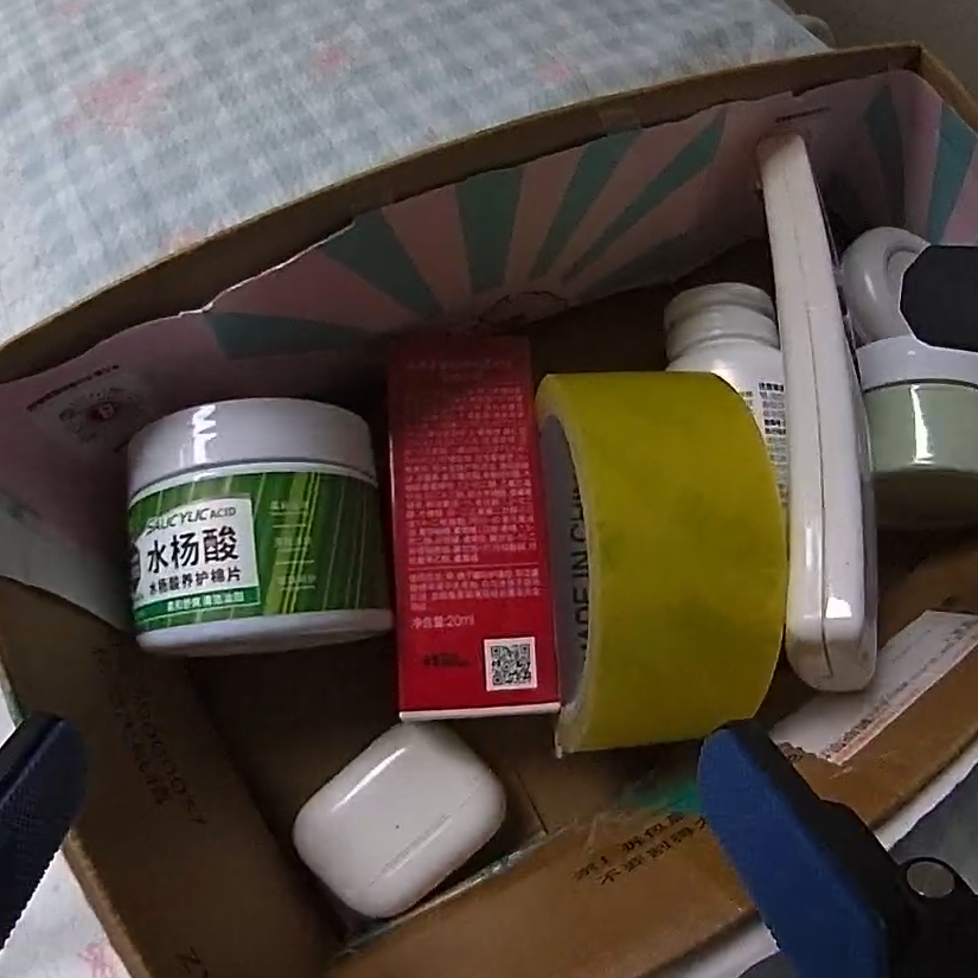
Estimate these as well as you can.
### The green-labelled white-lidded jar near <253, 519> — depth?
6.4 inches.

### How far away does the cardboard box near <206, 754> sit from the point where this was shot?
7.5 inches.

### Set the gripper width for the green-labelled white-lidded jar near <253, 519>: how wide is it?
2.5 inches.

